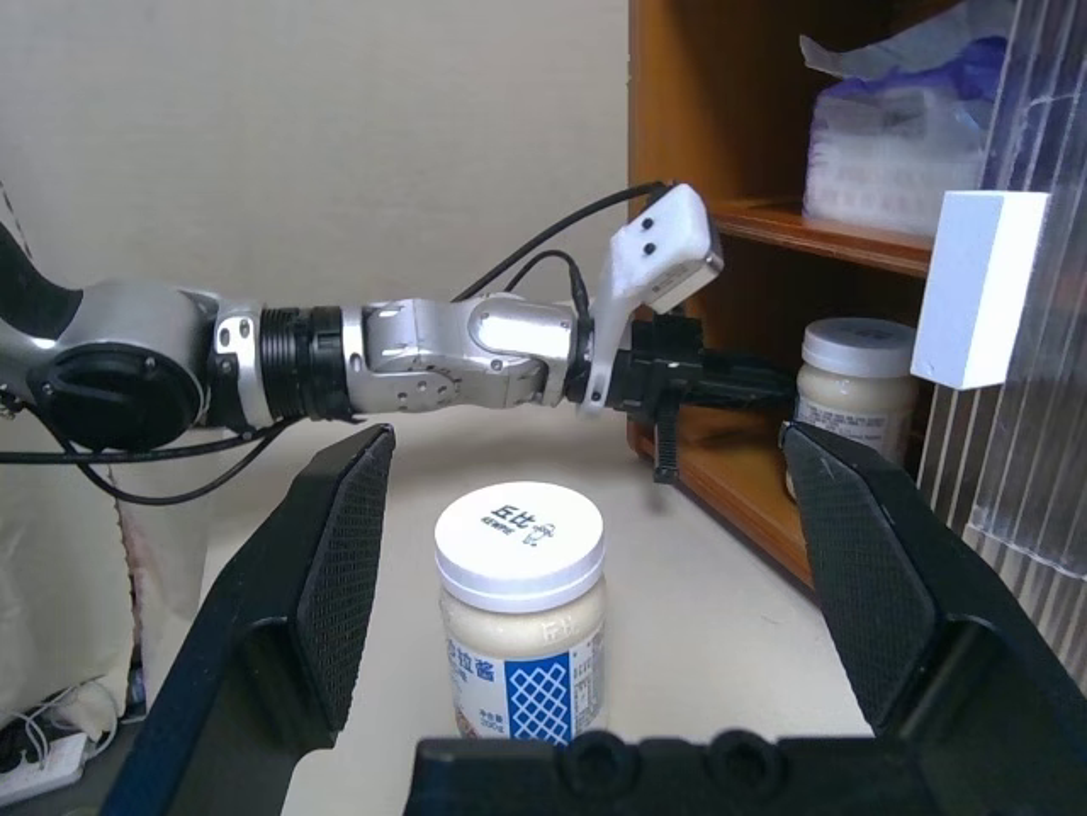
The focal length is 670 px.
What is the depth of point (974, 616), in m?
0.066
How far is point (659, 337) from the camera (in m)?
0.340
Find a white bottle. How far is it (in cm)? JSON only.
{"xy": [518, 543], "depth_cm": 22.0}
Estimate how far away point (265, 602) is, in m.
0.069
